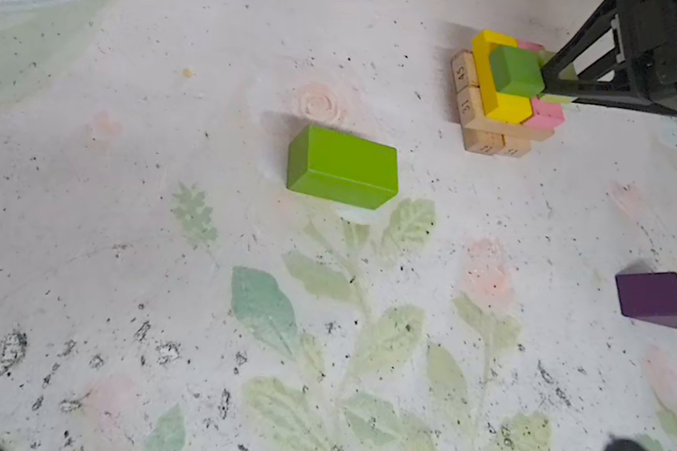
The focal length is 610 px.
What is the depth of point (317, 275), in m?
0.349
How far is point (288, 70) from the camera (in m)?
0.401
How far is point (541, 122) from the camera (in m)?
0.432
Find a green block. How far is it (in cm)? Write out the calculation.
Position in the image: (338, 168)
Opposite edges: (335, 201), (352, 136)
Apparent span = sqrt((352 - 335)^2 + (201 - 136)^2) = 67 px
Physical span ≈ 3.7 cm
Distance from the camera = focal length * physical span / apparent span = 610 * 3.7 / 67 = 33.7 cm
